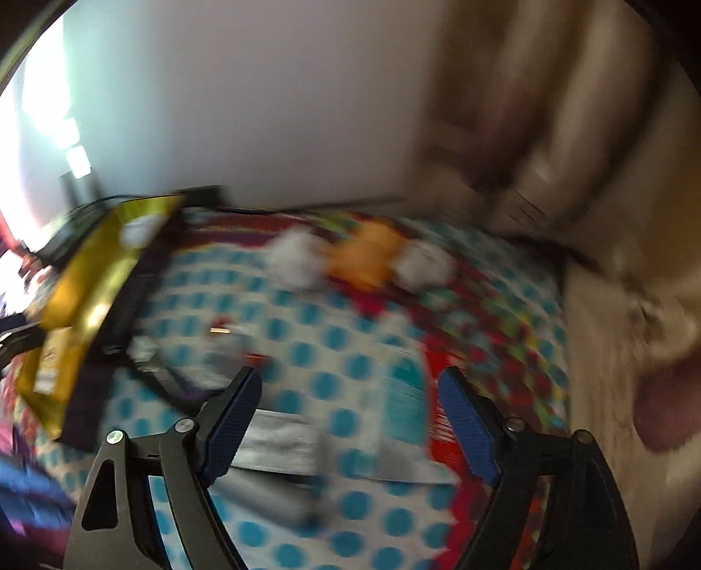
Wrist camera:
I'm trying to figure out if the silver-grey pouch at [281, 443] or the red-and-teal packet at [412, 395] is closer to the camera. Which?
the silver-grey pouch

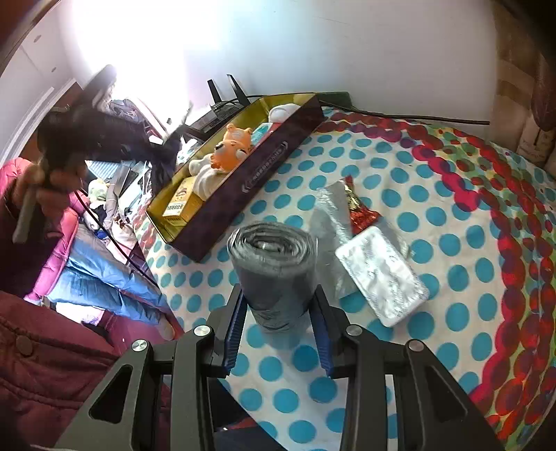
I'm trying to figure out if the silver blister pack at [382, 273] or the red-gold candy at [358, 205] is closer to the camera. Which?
the silver blister pack

